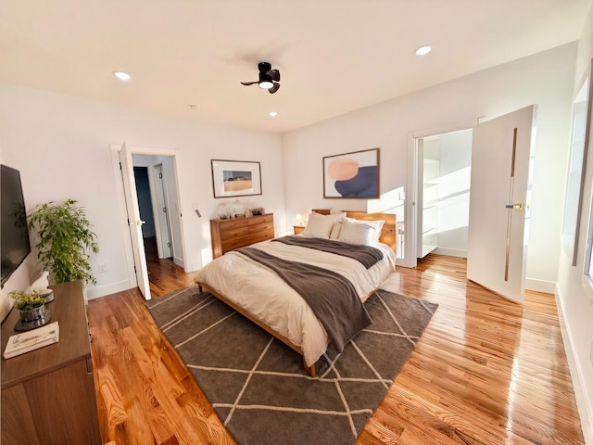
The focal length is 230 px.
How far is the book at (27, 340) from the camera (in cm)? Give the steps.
Edges: (4, 349), (59, 331)
True size ~ 30.7 cm
Size in pixels = sqrt((59 - 4)**2 + (349 - 331)**2) = 58 px
Distance = focal length * true size / size in pixels = 230 * 30.7 / 58 = 121.7 cm
